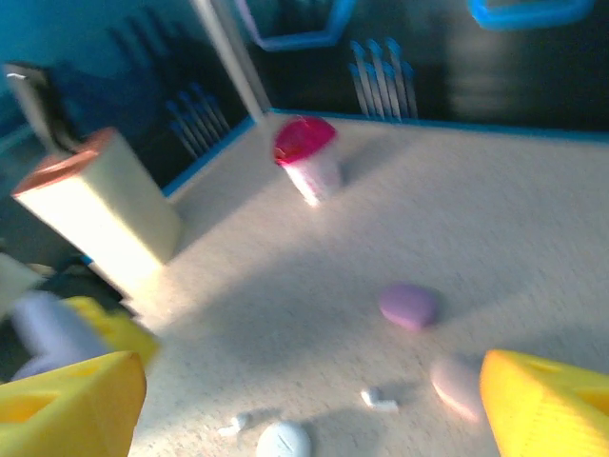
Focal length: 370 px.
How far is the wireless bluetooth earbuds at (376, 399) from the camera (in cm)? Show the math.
Actual size ≈ 3.2 cm
Endpoints: (363, 390), (393, 412)
Apparent size = √((393 - 363)² + (412 - 390)²) = 37 px
Distance = focal length · actual size / apparent size = 370 · 3.2 / 37 = 32.0 cm
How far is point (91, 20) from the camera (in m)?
0.664
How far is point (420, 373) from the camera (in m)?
0.347
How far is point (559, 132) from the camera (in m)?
0.517
